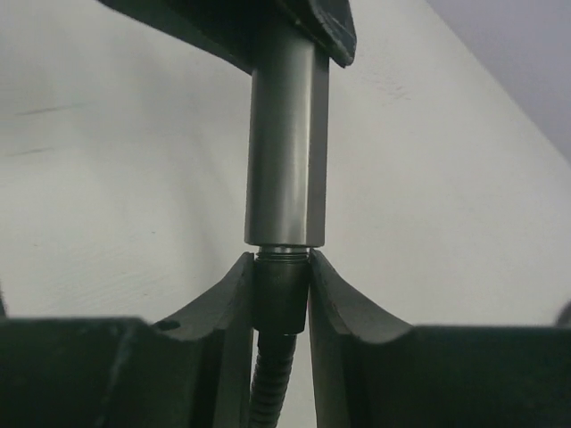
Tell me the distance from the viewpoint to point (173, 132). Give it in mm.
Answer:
Estimated at 325 millimetres.
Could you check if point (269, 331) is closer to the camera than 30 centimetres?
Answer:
Yes.
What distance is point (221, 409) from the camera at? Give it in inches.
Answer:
Somewhere near 2.8 inches.
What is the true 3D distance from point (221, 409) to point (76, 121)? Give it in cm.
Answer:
I'd say 30.5 centimetres.
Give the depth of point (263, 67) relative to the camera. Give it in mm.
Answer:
I'd say 129 millimetres.
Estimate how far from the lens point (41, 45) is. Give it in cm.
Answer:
31.9 centimetres.
